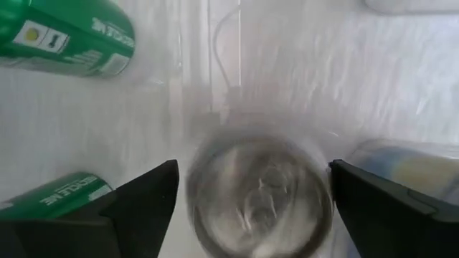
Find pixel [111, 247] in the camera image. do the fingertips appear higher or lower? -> higher
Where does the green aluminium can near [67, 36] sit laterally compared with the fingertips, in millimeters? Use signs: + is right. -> -104
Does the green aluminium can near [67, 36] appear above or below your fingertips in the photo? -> above
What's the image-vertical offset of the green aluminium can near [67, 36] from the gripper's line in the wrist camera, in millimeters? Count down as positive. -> -59
